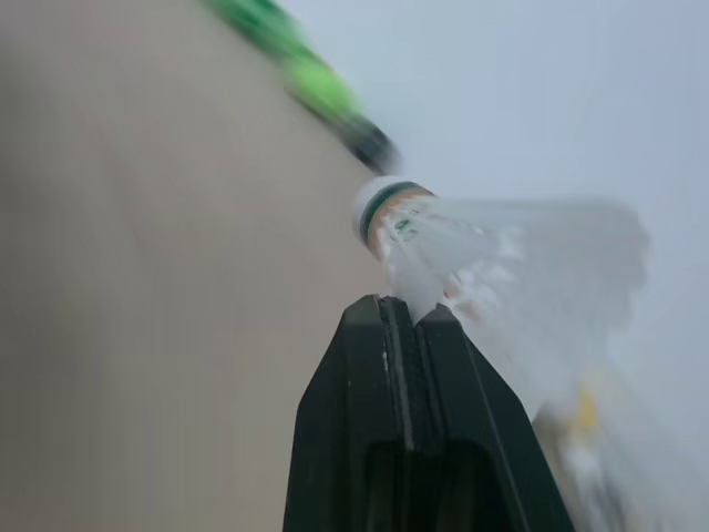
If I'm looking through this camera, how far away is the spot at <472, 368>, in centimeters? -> 6.7 cm
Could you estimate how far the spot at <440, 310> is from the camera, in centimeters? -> 8.1 cm
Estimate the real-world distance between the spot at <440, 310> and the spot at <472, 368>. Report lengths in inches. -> 0.6 in
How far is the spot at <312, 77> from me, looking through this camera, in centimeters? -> 56.5 cm
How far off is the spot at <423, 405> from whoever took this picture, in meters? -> 0.062 m
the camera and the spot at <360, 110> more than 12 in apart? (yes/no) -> yes
